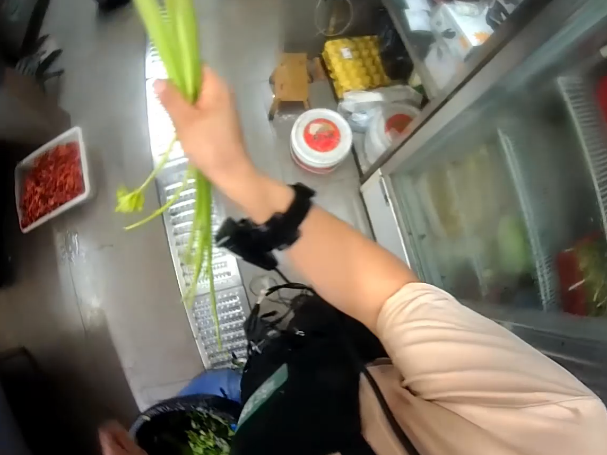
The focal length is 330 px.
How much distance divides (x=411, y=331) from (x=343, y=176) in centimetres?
133.1

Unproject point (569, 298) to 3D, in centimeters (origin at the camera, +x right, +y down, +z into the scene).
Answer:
(59.7, 16.6, 54.2)

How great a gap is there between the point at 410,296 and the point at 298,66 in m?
1.33

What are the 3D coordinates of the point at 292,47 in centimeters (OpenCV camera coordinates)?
(-6.2, -81.5, 132.1)

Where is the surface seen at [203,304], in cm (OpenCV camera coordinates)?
(-46.2, 35.0, 142.1)

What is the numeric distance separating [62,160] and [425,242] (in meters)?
1.79

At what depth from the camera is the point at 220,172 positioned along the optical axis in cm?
26.8

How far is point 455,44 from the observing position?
526 mm

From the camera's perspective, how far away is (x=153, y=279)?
1421mm

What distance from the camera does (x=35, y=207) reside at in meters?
1.32

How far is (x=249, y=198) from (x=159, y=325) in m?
1.40

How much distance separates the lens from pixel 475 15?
49.8cm

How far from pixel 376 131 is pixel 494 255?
661mm

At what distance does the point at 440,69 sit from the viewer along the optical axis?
0.65 meters

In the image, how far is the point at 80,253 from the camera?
144.6 centimetres

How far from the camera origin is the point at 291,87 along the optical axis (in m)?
1.35

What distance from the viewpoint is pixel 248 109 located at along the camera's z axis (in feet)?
5.31
